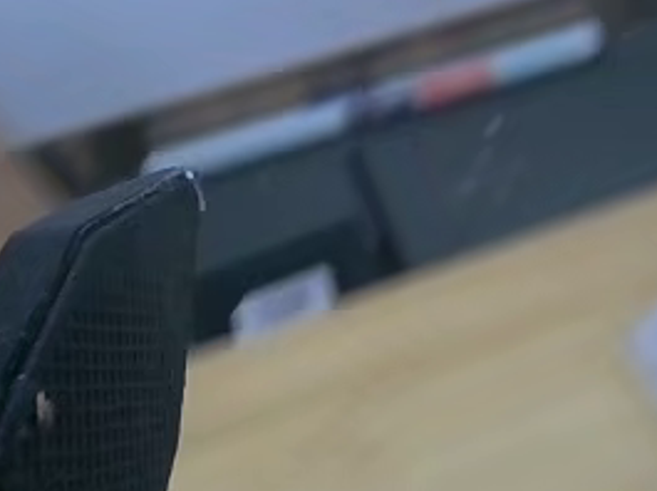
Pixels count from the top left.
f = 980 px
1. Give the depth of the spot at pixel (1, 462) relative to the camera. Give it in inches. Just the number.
2.6
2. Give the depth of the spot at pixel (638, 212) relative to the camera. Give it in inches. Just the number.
12.2
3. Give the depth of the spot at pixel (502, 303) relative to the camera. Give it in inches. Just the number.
12.3
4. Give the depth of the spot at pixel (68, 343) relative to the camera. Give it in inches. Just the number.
3.0
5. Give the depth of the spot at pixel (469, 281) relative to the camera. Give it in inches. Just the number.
12.6
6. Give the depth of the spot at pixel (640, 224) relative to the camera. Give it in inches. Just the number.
12.1
